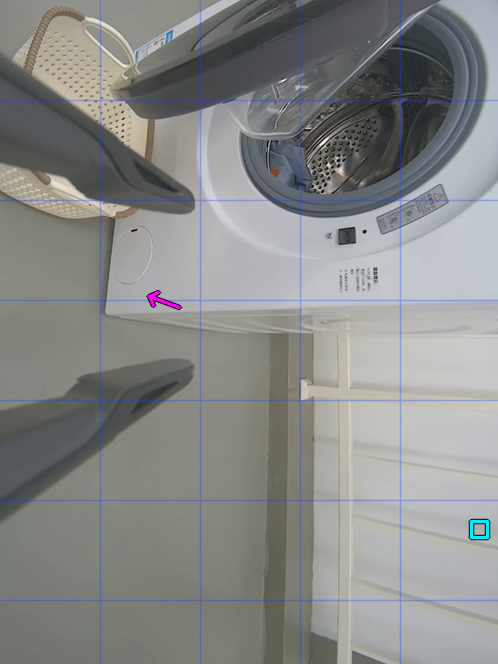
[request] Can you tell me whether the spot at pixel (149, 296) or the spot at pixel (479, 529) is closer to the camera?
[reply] the spot at pixel (149, 296)
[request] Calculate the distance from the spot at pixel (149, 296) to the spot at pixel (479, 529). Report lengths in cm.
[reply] about 109.4 centimeters
